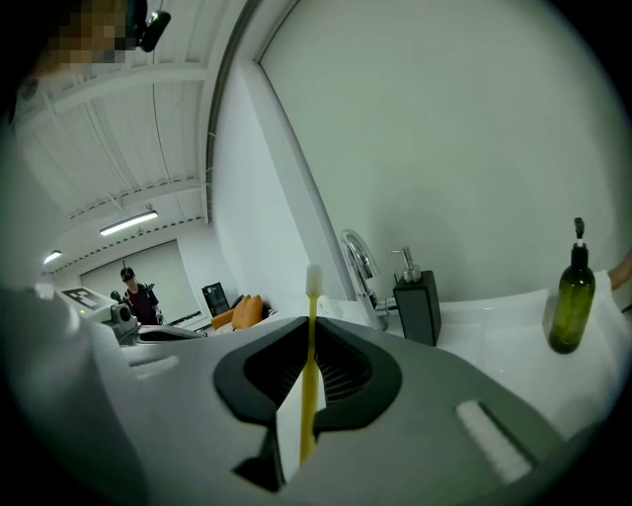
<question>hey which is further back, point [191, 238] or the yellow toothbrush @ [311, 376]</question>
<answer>point [191, 238]</answer>
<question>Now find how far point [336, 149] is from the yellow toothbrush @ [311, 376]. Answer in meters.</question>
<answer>approx. 0.645m</answer>
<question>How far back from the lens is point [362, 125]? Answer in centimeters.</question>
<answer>approx. 40.9cm</answer>
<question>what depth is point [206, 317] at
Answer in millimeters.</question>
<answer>approx. 3033mm</answer>
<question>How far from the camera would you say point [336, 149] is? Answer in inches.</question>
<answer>approx. 20.3in</answer>
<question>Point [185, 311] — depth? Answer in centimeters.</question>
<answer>approx. 289.3cm</answer>
